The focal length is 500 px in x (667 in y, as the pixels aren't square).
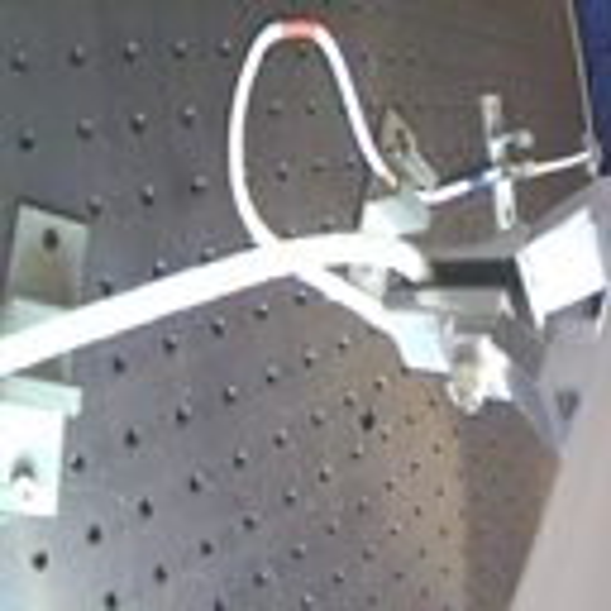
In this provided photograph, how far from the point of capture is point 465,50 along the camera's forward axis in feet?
1.187

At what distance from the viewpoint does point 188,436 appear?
0.215 metres

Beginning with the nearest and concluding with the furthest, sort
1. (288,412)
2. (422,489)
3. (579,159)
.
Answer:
(288,412) → (422,489) → (579,159)

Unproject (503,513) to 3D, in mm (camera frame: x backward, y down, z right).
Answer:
(-382, 131, 169)

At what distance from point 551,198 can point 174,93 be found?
0.386m

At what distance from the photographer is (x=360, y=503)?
285mm

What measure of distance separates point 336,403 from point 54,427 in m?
0.147

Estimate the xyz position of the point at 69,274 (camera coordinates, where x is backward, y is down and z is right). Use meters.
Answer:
(-0.182, -0.009, -0.091)

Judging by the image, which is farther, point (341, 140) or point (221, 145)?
point (341, 140)

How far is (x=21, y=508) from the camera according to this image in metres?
0.166

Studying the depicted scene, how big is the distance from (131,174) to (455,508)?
27.4cm

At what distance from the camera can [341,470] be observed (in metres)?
0.270

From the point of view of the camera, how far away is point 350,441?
27.5 centimetres

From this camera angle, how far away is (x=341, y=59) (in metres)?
0.270

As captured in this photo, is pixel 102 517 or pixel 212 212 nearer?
pixel 102 517

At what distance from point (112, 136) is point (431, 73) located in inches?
9.04

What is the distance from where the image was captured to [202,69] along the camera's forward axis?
0.222 meters

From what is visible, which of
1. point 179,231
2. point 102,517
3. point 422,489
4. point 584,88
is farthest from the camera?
point 584,88

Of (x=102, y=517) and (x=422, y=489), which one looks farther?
(x=422, y=489)

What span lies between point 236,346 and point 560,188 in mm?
395

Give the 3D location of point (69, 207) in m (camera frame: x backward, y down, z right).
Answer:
(-0.184, -0.029, -0.092)

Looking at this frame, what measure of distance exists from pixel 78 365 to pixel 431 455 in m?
0.229

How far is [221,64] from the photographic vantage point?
22.8cm
